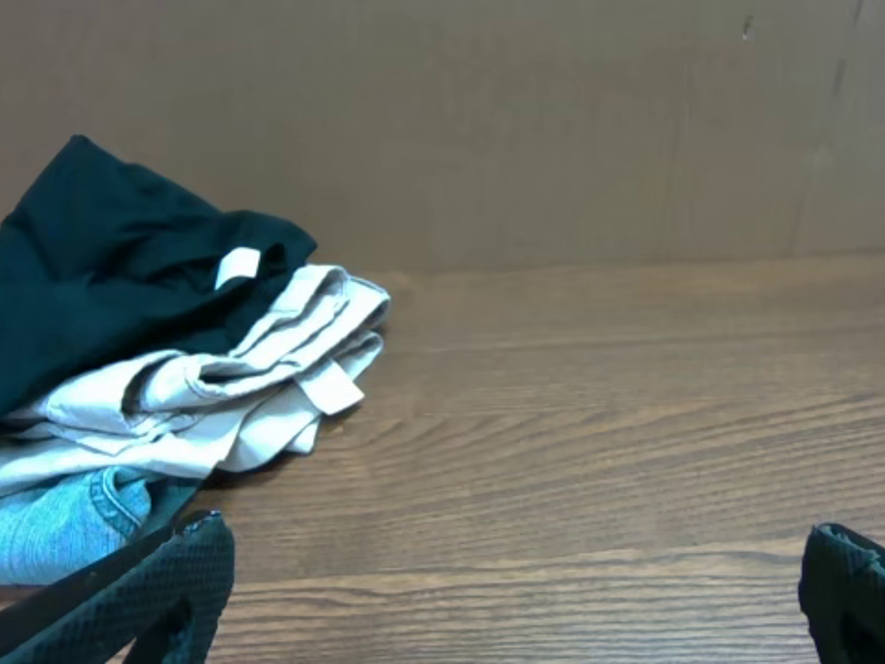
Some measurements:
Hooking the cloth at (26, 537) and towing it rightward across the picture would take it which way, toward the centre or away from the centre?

Toward the centre.

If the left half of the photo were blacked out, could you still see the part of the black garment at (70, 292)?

No.

